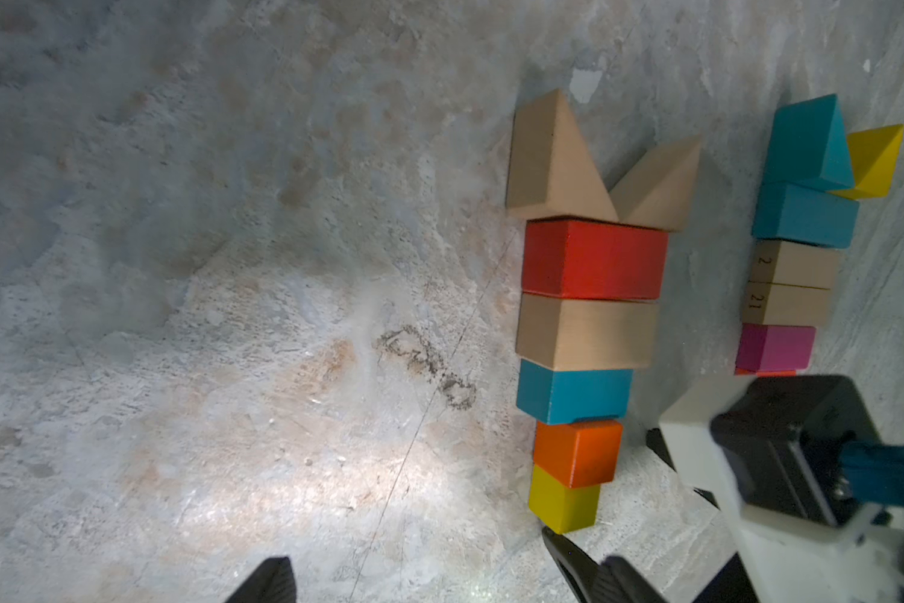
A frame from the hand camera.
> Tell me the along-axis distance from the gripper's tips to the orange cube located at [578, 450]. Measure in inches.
3 in
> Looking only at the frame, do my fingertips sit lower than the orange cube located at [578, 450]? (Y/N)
Y
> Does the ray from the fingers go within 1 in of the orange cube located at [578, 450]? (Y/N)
N
